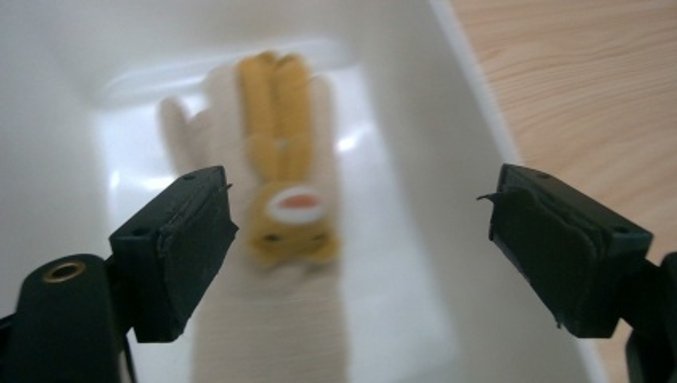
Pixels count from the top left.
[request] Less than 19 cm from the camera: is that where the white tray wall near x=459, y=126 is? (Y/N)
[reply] N
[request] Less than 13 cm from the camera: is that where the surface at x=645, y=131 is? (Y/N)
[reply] N
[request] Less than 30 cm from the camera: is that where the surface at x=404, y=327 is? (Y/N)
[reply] Y
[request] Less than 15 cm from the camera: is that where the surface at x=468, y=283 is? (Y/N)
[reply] N
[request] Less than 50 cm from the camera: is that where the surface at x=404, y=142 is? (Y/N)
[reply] Y
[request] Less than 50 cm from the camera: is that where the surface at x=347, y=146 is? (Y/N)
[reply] Y
